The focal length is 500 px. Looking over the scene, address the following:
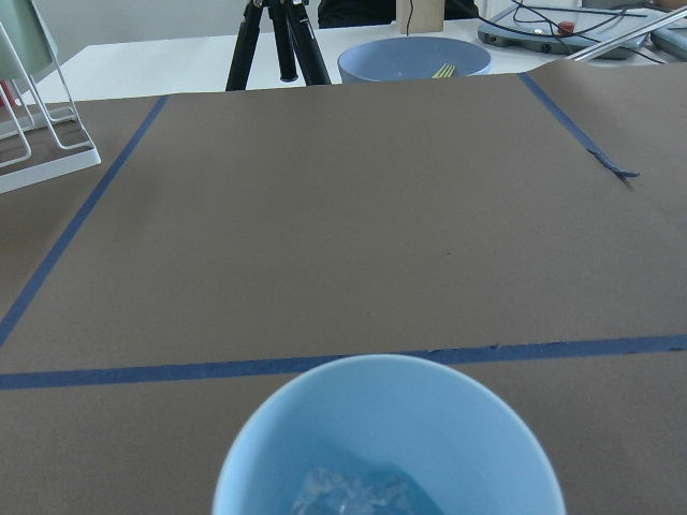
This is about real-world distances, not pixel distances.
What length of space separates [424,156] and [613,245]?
164 millimetres

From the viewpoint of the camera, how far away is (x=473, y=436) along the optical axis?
0.136m

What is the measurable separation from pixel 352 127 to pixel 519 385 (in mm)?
307

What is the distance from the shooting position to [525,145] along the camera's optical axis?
42.0 centimetres

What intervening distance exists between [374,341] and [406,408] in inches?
4.41

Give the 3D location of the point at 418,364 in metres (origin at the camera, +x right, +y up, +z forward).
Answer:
(0.020, -0.028, 0.136)

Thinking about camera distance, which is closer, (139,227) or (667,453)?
(667,453)

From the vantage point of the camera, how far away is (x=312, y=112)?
1.639ft

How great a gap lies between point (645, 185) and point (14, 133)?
0.551 meters

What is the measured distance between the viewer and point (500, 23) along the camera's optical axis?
998 millimetres

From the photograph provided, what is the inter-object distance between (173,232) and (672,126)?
0.426 metres

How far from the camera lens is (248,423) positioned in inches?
5.17

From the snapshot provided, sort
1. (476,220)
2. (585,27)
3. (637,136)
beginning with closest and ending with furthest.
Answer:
(476,220) < (637,136) < (585,27)

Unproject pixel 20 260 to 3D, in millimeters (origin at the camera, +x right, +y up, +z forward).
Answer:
(-214, 0, 330)

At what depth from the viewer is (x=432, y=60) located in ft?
2.324

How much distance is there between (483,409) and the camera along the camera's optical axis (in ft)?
0.433

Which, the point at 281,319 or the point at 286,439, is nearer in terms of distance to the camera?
the point at 286,439

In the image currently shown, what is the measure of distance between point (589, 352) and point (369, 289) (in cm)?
11.8

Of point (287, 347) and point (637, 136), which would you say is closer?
point (287, 347)

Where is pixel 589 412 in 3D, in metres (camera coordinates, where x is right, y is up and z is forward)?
(0.108, -0.067, 0.218)

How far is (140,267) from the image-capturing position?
316 millimetres

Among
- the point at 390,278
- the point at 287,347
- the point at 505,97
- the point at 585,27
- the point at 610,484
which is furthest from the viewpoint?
the point at 585,27

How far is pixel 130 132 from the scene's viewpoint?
1.593 feet
